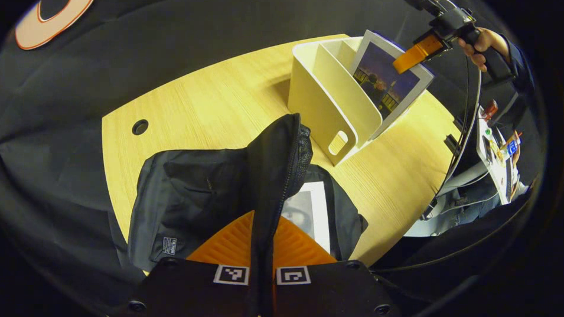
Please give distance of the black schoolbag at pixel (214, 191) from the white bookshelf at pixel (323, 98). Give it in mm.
278
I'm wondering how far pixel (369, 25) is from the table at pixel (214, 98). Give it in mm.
864
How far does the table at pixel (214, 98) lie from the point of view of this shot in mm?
469
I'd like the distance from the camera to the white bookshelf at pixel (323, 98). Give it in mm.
320
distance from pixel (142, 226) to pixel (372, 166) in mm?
513
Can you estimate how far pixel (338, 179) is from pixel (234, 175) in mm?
217
